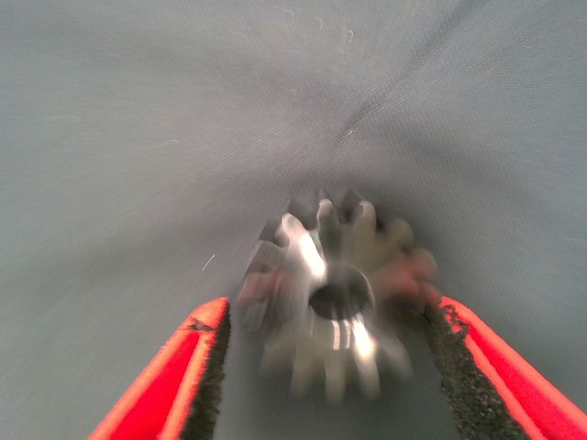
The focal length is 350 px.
* **camera range to the spot at pixel <405, 94>:** 4.7 inches
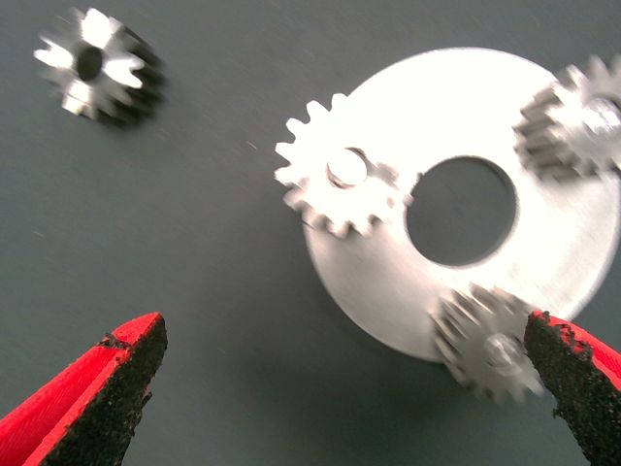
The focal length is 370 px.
* **camera range to the smaller gear at <335, 179>:** 5.4 inches
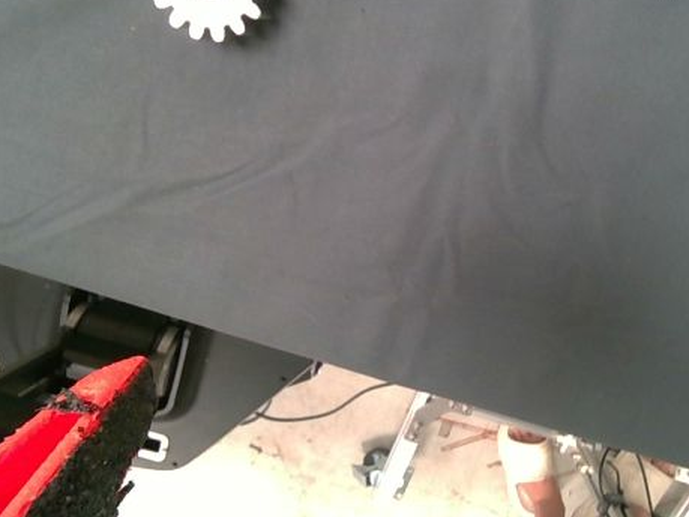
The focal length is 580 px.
* **camera range to the spot at pixel <191, 30>:** 10.2 inches
